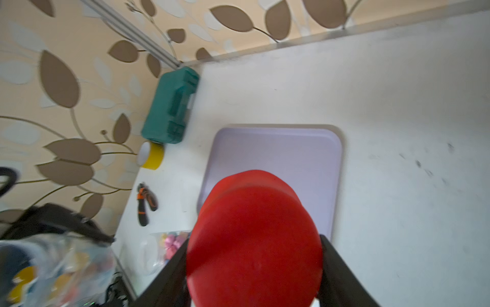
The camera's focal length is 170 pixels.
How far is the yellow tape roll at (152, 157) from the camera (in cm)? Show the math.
Actual span ≈ 8.6 cm
Edges: (147, 168), (153, 142)
Span in pixels = sqrt((153 - 147)^2 + (168 - 142)^2) = 27 px
Depth = focal length * actual span / span in pixels = 170 * 8.6 / 27 = 54.1 cm
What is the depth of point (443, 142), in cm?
22.2
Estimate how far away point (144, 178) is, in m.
0.647
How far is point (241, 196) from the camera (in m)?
0.077
